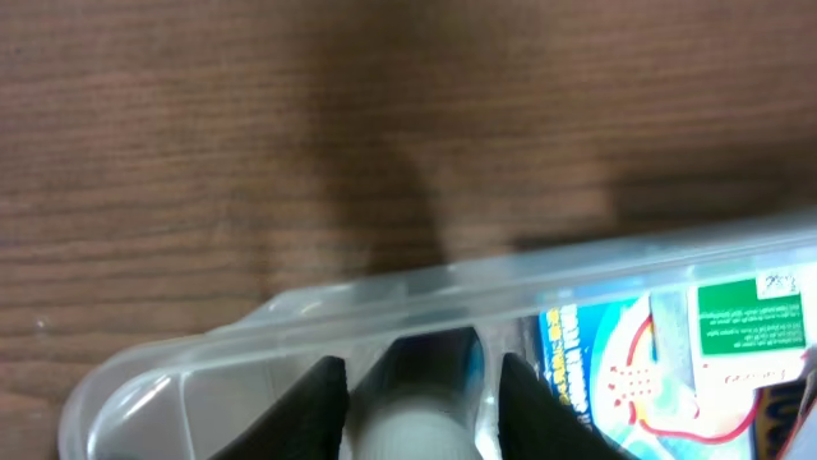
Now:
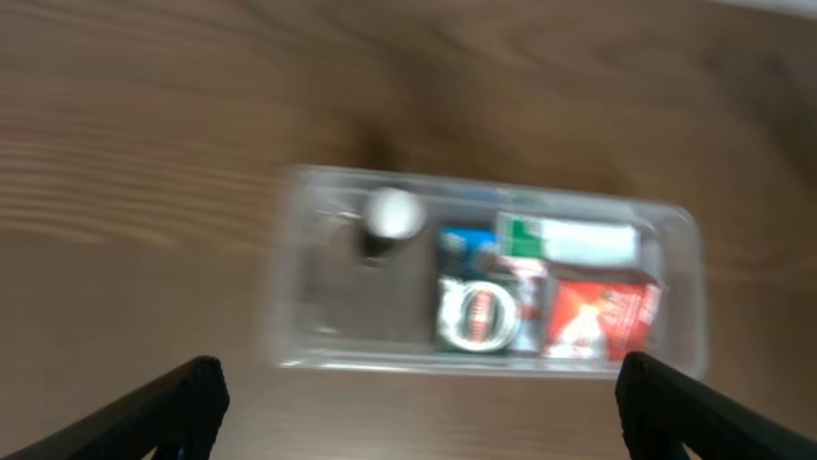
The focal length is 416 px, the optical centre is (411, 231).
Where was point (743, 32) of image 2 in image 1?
out of view
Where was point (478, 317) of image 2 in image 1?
out of view
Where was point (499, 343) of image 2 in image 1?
out of view
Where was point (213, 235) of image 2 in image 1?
[87, 371]
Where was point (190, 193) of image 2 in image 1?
[15, 302]
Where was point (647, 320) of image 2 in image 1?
out of view
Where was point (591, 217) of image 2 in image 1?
out of view
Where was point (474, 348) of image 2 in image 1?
out of view
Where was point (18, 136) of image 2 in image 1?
out of view
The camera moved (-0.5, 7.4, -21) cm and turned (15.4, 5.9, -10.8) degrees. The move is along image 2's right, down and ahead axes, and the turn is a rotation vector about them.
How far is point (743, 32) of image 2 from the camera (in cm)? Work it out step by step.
In image 1: out of view, so can't triangulate
Estimated depth ≈ 49.8 cm
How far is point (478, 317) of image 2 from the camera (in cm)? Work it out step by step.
In image 1: out of view, so can't triangulate
Estimated depth ≈ 31.6 cm
